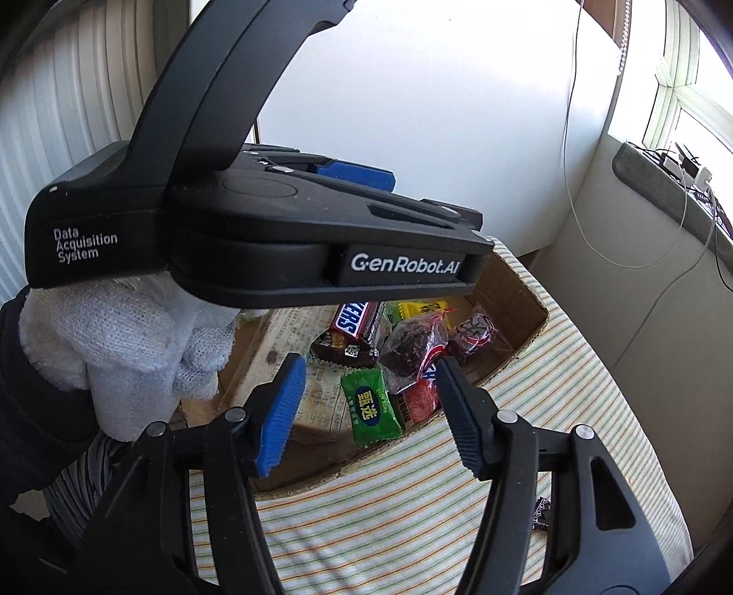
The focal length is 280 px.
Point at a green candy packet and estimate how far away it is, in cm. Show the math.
Location: (375, 422)
Edge pixels: (349, 411), (389, 401)
Apparent span = sqrt((389 - 349)^2 + (411 - 401)^2) = 41 px
True span: about 2.1 cm
Distance = focal length * true span / apparent span = 280 * 2.1 / 41 = 14.3 cm
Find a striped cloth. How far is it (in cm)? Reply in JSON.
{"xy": [395, 525], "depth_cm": 13.3}
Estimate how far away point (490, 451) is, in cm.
6.4
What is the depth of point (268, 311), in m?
0.204
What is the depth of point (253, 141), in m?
0.177
